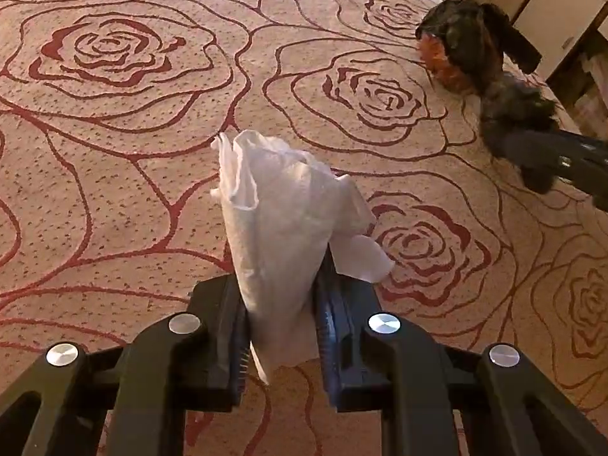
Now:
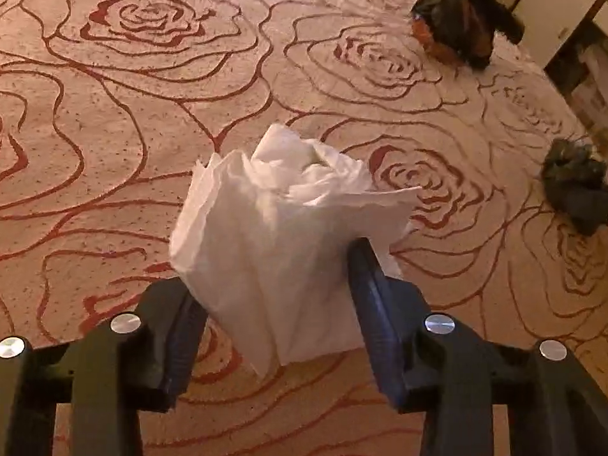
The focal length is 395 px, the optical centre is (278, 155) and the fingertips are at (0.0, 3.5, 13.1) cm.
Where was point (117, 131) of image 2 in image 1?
[59, 197]
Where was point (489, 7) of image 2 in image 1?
[504, 28]
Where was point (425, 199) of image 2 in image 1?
[423, 271]
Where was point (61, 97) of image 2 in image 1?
[1, 153]
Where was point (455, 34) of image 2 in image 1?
[472, 58]
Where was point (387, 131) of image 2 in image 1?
[382, 187]
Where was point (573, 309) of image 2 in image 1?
[581, 377]
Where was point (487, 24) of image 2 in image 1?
[499, 48]
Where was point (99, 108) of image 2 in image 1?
[41, 168]
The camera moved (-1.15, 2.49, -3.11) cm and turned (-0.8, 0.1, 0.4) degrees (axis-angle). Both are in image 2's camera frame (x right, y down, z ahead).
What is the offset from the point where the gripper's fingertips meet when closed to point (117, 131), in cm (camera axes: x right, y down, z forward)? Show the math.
Match in image 1: (59, 197)
Lens distortion: too large to triangulate
Estimated depth ≈ 16.1 cm
Right of the camera ≈ -7.0 cm
Down from the camera ≈ -1.0 cm
Offset = (right, down, depth) − fingertips = (-7.0, -1.0, 16.1) − (0.0, 3.5, 13.1) = (-7.0, -4.5, 3.0) cm
Would the fingertips close on that exact spot? no
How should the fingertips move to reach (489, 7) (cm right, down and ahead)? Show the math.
Match in image 1: (504, 28)
Lens distortion: too large to triangulate
Estimated depth ≈ 27.0 cm
Right of the camera ≈ 17.1 cm
Down from the camera ≈ -12.0 cm
Offset = (right, down, depth) − fingertips = (17.1, -12.0, 27.0) − (0.0, 3.5, 13.1) = (17.1, -15.5, 13.9) cm
Would the fingertips close on that exact spot? no
